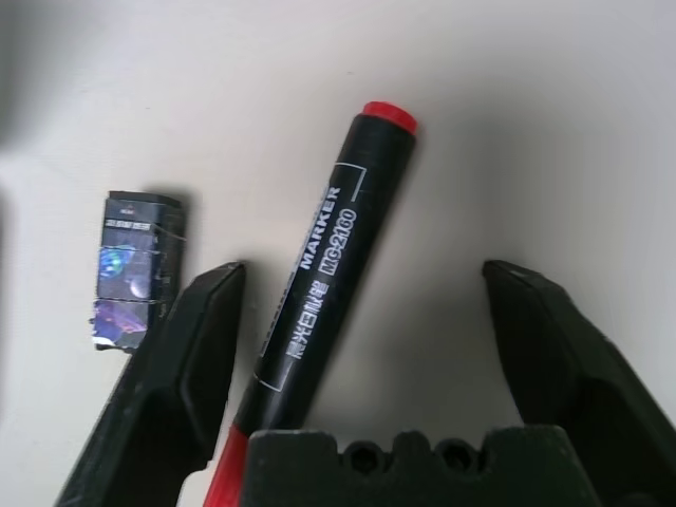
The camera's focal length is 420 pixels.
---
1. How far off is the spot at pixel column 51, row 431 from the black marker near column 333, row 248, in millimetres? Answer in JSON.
{"estimate_mm": 99}
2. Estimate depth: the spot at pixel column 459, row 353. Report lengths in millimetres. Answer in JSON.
{"estimate_mm": 118}
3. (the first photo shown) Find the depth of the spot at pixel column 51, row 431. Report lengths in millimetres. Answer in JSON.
{"estimate_mm": 121}
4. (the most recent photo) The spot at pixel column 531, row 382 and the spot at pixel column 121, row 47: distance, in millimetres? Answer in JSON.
{"estimate_mm": 140}
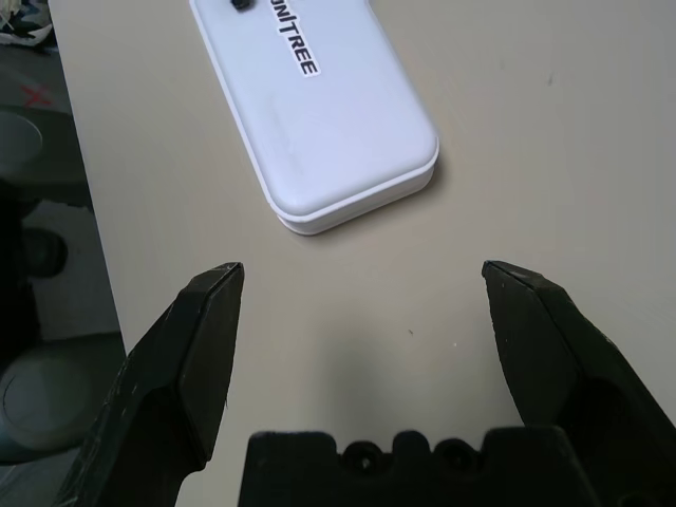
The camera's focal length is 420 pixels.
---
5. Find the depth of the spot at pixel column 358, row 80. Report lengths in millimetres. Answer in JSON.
{"estimate_mm": 212}
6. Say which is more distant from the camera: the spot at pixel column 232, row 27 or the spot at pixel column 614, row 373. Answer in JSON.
{"estimate": "spot at pixel column 232, row 27"}
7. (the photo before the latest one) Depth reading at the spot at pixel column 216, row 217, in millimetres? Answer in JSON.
{"estimate_mm": 119}
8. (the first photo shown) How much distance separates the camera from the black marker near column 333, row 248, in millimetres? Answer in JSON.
{"estimate_mm": 106}
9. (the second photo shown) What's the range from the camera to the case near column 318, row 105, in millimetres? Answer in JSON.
{"estimate_mm": 208}
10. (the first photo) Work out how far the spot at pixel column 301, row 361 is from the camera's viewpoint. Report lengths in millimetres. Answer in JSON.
{"estimate_mm": 107}
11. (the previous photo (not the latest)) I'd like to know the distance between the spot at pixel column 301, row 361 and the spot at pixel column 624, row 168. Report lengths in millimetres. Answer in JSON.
{"estimate_mm": 103}
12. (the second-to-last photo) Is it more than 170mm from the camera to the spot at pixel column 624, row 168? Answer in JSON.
{"estimate": false}
